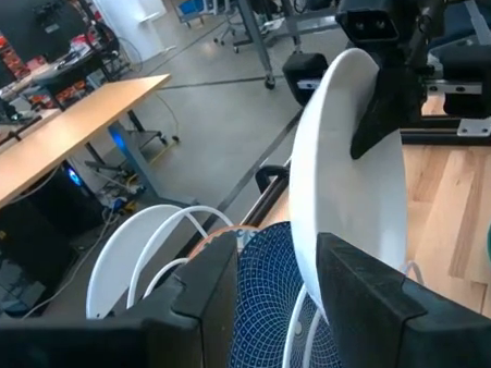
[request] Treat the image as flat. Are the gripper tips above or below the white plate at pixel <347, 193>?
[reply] below
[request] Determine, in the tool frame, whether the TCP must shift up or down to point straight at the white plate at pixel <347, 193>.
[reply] down
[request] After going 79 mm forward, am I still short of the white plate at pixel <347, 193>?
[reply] yes
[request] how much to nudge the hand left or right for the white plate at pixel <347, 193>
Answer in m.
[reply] 0.073 m right
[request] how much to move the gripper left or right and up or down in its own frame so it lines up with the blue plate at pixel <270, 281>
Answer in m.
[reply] 0.013 m right; 0.151 m down
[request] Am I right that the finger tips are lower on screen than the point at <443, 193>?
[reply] yes
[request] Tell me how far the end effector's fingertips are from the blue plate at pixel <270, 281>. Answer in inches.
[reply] about 9.7 in
